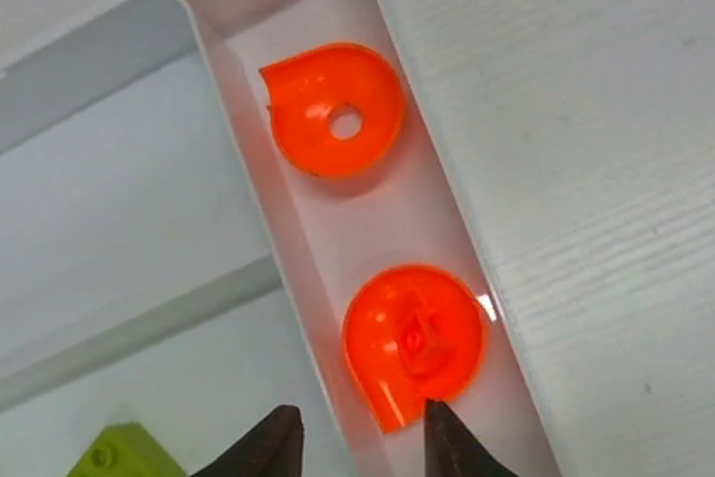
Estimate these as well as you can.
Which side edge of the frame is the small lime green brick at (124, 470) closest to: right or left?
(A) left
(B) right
(A)
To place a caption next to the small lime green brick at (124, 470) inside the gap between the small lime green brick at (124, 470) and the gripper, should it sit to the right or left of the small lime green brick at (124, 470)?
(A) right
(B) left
(A)
